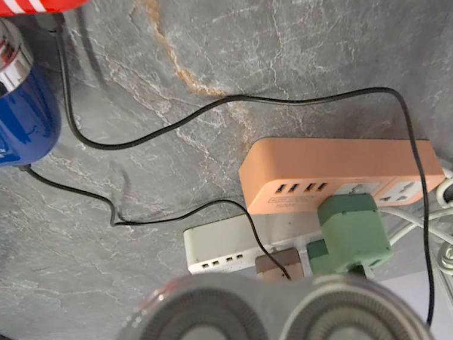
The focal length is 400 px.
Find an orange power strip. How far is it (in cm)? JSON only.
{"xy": [294, 170], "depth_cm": 26.9}
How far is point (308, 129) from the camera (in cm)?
27.9
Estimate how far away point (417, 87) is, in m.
0.269
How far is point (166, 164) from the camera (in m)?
0.274
